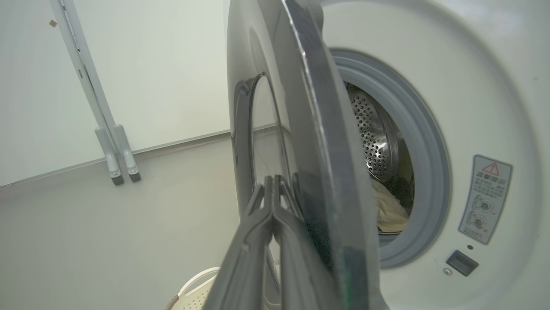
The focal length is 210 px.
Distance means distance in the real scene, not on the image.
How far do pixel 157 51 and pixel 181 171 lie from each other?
1.952ft

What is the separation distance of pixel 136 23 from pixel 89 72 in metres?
0.291

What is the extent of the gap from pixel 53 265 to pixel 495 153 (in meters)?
1.081

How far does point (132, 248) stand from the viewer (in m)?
0.733

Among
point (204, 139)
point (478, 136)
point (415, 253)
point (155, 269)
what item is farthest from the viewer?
point (204, 139)

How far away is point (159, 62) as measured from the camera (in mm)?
1009

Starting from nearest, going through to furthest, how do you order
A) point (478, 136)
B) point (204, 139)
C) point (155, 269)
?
1. point (478, 136)
2. point (155, 269)
3. point (204, 139)

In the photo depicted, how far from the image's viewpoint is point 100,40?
0.848 m

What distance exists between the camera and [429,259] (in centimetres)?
22.9

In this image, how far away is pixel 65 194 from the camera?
36.87 inches

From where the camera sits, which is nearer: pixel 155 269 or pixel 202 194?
pixel 155 269

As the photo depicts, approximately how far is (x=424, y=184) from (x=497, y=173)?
0.058 m

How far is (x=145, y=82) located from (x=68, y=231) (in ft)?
2.302

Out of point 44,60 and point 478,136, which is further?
point 44,60

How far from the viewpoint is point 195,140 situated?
4.728 ft

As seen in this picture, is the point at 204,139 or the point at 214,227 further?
the point at 204,139

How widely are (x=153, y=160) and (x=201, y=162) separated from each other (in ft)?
0.888

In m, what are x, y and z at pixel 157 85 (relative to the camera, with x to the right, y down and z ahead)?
(-0.583, -0.350, 1.053)

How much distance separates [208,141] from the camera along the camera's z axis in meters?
1.440

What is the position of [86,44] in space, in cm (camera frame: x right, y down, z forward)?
(-75.6, -44.6, 82.3)

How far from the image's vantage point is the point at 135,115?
1.067 metres

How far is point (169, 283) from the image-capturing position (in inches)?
25.27

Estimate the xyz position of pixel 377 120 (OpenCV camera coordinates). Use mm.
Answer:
(289, -97, 597)
